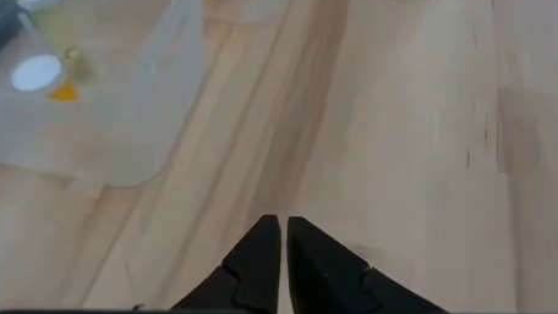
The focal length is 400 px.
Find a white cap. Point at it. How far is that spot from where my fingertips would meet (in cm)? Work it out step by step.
Where the fingertips would meet: pixel (289, 239), depth ≈ 11.0 cm
White cap: pixel (38, 73), depth ≈ 20.7 cm
Ahead = object depth - fingertip depth = 20.7 - 11.0 = 9.7 cm
Right of the fingertips ≈ -12.2 cm
Down from the fingertips ≈ -7.0 cm
Distance = √(ahead² + right² + down²) = √(9.7² + (-12.2)² + (-7.0)²) = 17.1 cm
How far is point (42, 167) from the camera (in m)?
0.250
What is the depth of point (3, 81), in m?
0.307
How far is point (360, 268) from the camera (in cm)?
7.5
